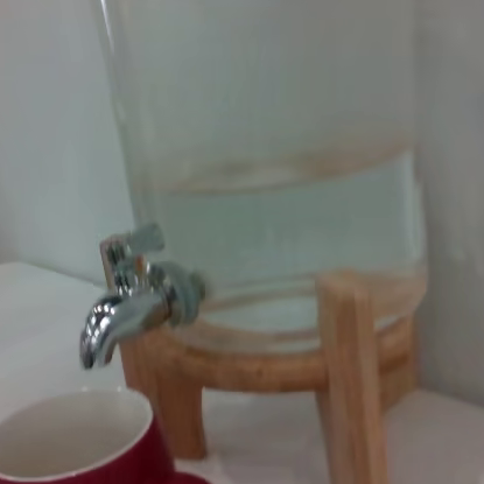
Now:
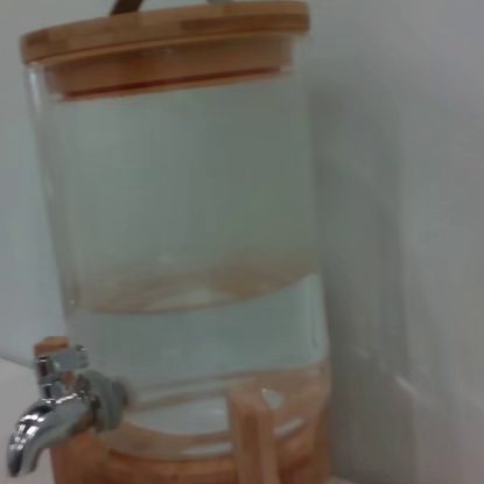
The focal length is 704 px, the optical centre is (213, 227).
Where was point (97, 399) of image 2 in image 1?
[172, 290]
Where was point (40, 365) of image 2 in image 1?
[110, 253]
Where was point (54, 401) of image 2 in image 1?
[126, 291]
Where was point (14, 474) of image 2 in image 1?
[88, 366]
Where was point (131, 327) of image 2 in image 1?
[207, 213]
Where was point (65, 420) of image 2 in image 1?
[139, 311]
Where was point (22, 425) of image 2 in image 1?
[94, 317]
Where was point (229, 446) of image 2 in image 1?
[317, 342]
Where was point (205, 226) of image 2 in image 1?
[291, 98]
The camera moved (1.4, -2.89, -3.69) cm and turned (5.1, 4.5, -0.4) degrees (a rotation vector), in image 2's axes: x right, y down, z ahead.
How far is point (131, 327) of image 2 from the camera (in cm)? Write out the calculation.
In image 1: (207, 213)
Lens distortion: small
Without the rotation = (207, 213) rotated by (-5.1, -4.5, 0.4) degrees = (151, 276)
Parallax in y = 276 - 327 = -51 px
Pixels from centre = 276 - 227 = 49 px
Depth = (focal length * move down - pixels from centre * move ahead) / parallax = (704 * (-2.89) - 49 * (-3.69)) / (-51) = (-2034.56 - (-180.81)) / (-51) = -1853.75 / (-51) = 36.3 cm
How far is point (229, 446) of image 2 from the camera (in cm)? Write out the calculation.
In image 1: (317, 342)
Lens distortion: small
Without the rotation = (317, 342) rotated by (-5.1, -4.5, 0.4) degrees = (261, 407)
Parallax in y = 407 - 446 = -39 px
Pixels from centre = 407 - 227 = 180 px
Depth = (focal length * move down - pixels from centre * move ahead) / parallax = (704 * (-2.89) - 180 * (-3.69)) / (-39) = (-2034.56 - (-664.2)) / (-39) = -1370.36 / (-39) = 35.1 cm
